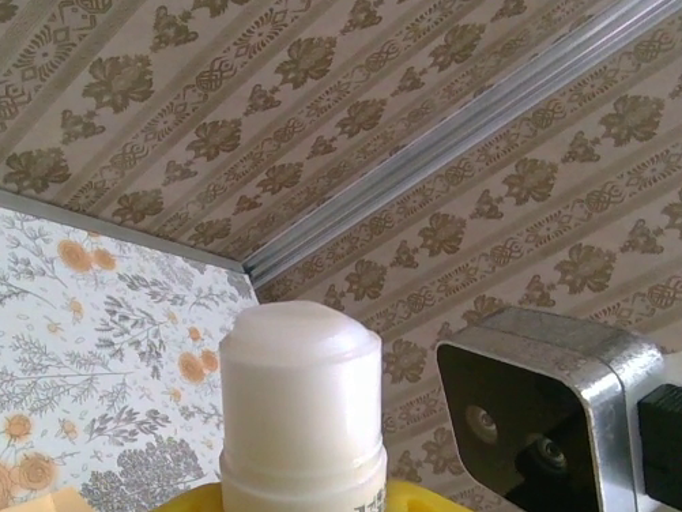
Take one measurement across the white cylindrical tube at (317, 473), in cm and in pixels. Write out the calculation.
Physical size ≈ 2.3 cm
Endpoints: (222, 473), (384, 473)
Size in pixels = 384 − 222 = 162 px
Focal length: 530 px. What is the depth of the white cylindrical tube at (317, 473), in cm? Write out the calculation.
Depth = focal length × physical size / size in pixels = 530 × 2.3 / 162 = 7.5 cm
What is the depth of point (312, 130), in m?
0.670
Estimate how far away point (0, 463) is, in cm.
39.5
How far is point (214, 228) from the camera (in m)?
0.789
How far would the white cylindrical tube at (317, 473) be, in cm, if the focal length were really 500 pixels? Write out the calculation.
Depth = focal length × physical size / size in pixels = 500 × 2.3 / 162 = 7.1 cm
